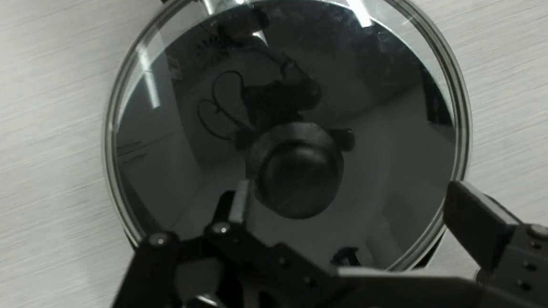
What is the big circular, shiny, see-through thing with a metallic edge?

A glass pot lid

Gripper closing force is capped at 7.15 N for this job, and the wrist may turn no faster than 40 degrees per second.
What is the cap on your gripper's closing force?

7.15 N

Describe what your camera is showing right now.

A round, dark glass lid with a metal rim and a black knob sits on a pale, streaked surface, seen from above with black gripper parts at the bottom and right edges.

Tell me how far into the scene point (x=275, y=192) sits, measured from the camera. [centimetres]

20.1 centimeters.

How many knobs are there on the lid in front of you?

There is one knob on the lid.

